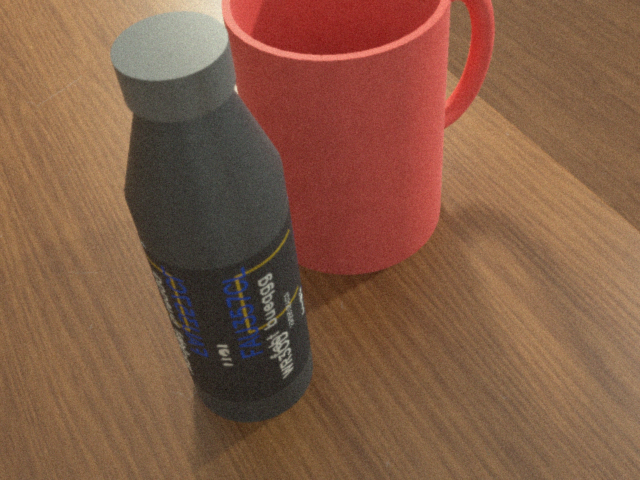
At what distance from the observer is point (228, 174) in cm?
21.2

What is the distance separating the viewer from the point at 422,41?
266 mm

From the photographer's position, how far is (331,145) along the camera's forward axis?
285mm

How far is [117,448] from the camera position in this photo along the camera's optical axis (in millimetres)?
293

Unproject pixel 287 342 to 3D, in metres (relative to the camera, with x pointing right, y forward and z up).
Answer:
(-0.011, 0.271, -0.035)

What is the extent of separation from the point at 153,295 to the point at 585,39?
1.443 meters

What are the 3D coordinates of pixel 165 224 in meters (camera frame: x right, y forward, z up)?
(-0.043, 0.218, 0.004)

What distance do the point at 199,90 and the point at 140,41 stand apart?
0.022 m

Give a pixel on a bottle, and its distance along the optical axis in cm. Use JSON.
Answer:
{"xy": [213, 217], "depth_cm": 21.6}

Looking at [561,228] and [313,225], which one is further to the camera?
[561,228]

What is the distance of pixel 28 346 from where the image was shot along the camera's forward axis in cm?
32.7

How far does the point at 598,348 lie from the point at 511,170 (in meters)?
0.103

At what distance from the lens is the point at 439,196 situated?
1.133 feet

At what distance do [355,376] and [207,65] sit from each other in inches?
6.05

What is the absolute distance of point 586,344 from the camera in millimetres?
307

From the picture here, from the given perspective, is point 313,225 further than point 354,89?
Yes

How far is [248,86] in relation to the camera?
285 mm

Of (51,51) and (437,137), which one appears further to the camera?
(51,51)
